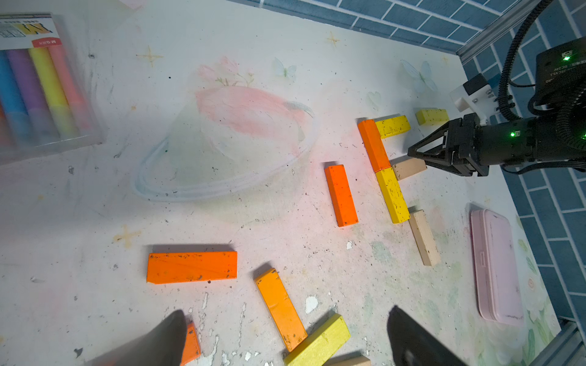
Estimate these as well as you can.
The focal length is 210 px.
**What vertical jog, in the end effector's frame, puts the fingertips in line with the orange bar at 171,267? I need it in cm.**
Down: 7.3cm

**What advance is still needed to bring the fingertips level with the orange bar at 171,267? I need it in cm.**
9.8cm

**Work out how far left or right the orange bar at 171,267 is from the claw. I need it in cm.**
Left: 12.0cm

